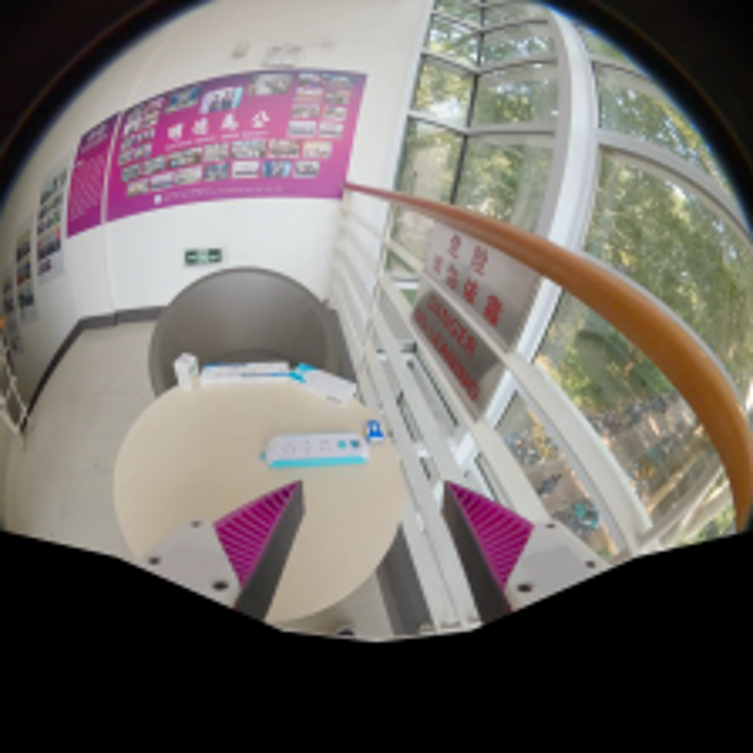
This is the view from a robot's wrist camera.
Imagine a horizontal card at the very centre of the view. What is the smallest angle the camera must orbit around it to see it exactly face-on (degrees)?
52

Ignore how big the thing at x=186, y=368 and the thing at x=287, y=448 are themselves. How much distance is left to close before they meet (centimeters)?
27

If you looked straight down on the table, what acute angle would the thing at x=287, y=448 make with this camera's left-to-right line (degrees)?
11

